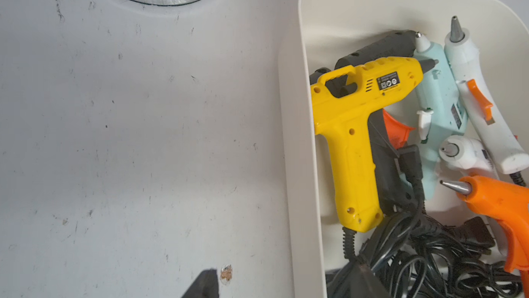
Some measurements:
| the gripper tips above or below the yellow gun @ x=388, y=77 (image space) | below |
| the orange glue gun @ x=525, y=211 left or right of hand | right |
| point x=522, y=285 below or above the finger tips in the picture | below |
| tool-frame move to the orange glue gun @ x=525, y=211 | 8.2 inches to the right, 2.5 inches down, 3.4 inches forward |
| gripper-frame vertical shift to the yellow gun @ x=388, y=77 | 0.9 inches up |
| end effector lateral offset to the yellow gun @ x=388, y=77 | 4.2 inches to the right |
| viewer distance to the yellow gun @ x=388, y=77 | 8.3 inches |
